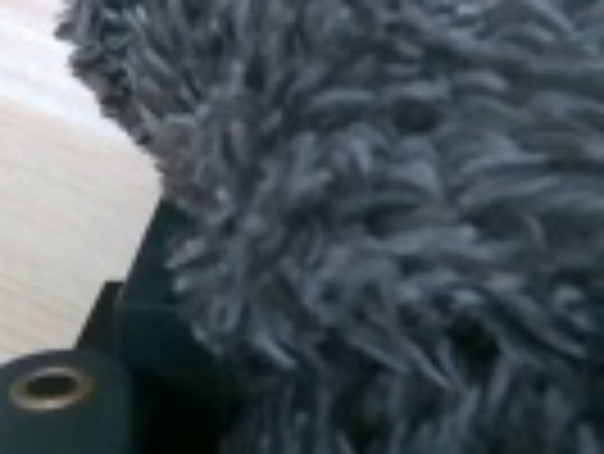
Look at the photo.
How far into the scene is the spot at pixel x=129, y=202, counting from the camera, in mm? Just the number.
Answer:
186
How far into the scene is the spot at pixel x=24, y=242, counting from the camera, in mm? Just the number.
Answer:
184
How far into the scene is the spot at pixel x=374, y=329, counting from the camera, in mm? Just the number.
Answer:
65
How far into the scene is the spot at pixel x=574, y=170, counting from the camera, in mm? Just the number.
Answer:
65
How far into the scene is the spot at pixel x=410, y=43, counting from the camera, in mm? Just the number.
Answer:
69
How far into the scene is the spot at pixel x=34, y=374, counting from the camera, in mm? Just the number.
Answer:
77
